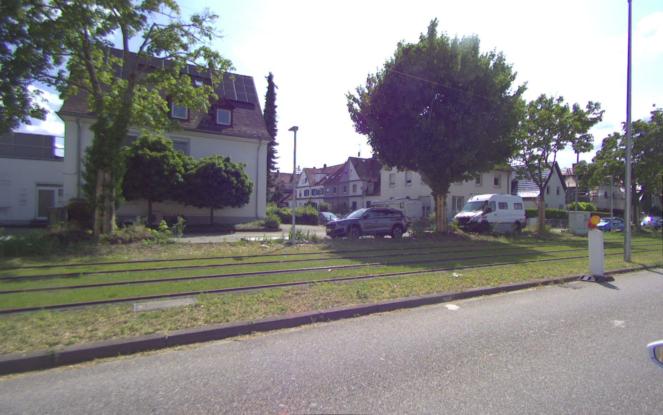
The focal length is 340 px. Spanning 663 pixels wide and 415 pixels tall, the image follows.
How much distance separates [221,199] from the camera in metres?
22.4

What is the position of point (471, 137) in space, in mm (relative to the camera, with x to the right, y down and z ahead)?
(7285, -3666, 18016)

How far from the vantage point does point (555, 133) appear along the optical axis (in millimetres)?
23712

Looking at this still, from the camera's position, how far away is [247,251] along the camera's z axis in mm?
10817

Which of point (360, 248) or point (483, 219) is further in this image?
point (483, 219)

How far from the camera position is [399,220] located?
60.5 feet

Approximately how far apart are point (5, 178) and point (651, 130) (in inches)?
1968

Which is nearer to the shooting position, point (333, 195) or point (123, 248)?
point (123, 248)

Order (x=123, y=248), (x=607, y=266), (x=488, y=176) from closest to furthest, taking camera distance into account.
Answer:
(x=607, y=266), (x=123, y=248), (x=488, y=176)

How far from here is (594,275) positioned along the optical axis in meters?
8.03

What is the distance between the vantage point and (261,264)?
27.5ft

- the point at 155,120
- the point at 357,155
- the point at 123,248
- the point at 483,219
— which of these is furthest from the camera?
the point at 357,155

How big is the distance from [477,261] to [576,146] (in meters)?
22.0

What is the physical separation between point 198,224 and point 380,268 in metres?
15.5

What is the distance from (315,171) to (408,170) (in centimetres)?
3506

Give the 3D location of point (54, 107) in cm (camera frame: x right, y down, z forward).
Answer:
(-1596, -564, 1944)

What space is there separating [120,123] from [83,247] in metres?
4.59

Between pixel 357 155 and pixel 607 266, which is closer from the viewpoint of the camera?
pixel 607 266

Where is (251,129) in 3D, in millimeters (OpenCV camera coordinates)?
(-6126, -5696, 25185)

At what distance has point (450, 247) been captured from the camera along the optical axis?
1341cm

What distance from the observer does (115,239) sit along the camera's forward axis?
11220 millimetres

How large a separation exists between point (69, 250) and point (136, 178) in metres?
9.73

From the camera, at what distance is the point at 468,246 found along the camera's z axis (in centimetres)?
1418
